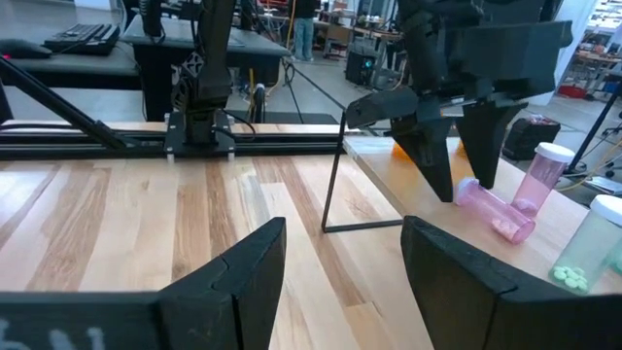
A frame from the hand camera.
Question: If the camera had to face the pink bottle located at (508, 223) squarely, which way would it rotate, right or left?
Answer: right

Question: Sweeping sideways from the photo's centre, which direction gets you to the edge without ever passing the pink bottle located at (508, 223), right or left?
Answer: left

